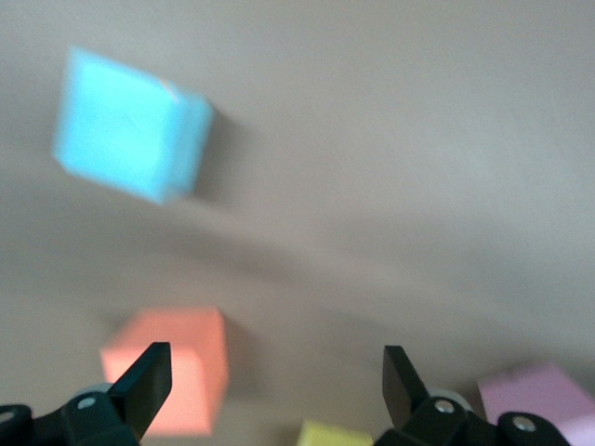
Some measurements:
Does the pink block at <195, 334> lie to the right of the gripper in the frame?
(A) No
(B) Yes
A
To reach the yellow block at <333, 432>, which way would the light blue block at <133, 132> need to slide across the image, right or left?
(A) right
(B) left
A
If we drive the gripper forward 5.6 cm, do the fingertips go past the point where they'd be even with the light blue block at <133, 132>?
(A) No
(B) Yes
B
hey, quick one: if someone slid the yellow block at <333, 432> over to the light blue block at <133, 132>, would it be getting closer to the camera or farther from it?
(A) farther
(B) closer
B
Which vertical direction, in this photo, should the gripper move to put distance between itself and the yellow block at <333, 432>?
(A) up
(B) down
A
